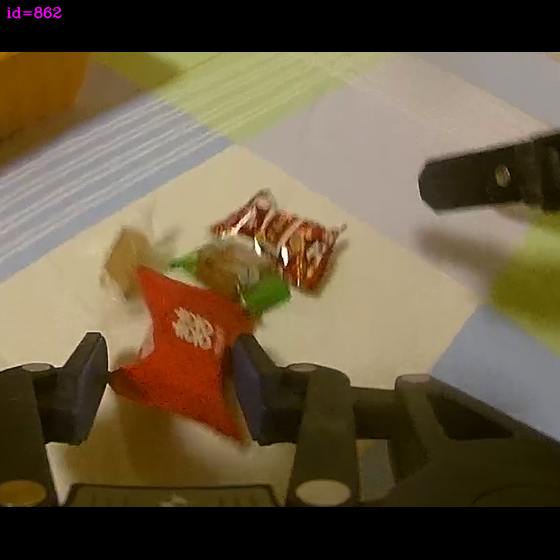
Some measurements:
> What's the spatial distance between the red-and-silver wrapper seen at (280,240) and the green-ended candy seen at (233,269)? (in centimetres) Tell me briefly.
Estimated: 2.6 cm.
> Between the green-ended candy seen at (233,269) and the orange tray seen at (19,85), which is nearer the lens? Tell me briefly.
That would be the green-ended candy.
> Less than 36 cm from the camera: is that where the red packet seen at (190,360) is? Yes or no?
Yes.
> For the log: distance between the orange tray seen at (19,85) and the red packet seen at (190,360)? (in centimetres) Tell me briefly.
Just about 17.7 cm.
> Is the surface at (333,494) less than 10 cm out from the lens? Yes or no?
Yes.
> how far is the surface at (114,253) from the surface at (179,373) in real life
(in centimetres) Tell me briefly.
My estimate is 6.5 cm.
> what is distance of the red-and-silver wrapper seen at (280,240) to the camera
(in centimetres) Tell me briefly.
I'd estimate 20.9 cm.
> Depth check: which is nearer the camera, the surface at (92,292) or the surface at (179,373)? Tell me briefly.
the surface at (179,373)
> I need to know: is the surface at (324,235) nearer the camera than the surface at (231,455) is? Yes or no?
No.
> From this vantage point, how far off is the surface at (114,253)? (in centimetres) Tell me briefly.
About 18.6 cm from the camera.
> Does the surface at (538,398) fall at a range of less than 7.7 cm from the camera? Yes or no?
No.
